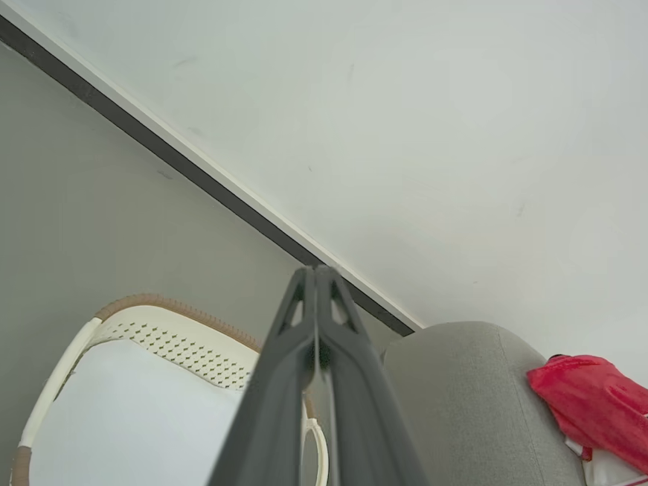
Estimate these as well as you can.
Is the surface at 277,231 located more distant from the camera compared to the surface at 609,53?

Yep

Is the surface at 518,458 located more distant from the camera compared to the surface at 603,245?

Nope

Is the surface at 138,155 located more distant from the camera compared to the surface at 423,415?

Yep

